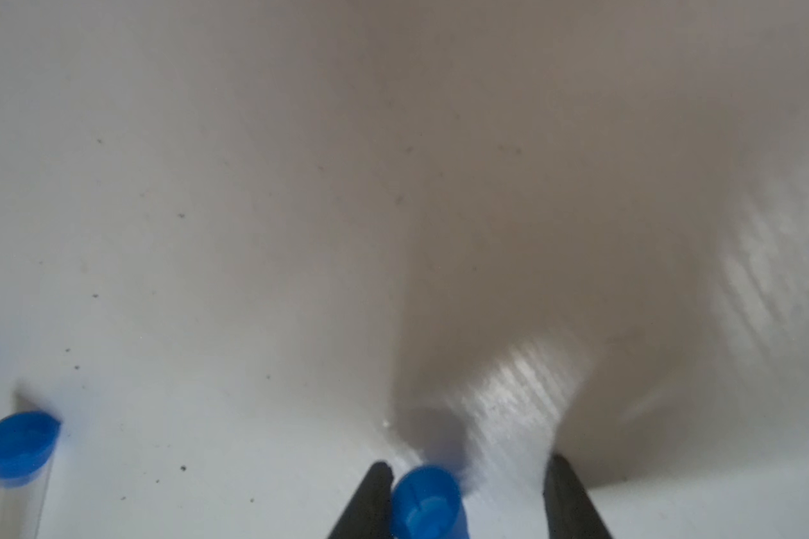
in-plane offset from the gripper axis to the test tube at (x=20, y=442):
left: 136 mm, down: 23 mm
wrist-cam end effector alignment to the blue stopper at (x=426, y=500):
left: 8 mm, down: 2 mm
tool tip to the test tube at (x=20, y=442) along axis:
29 mm
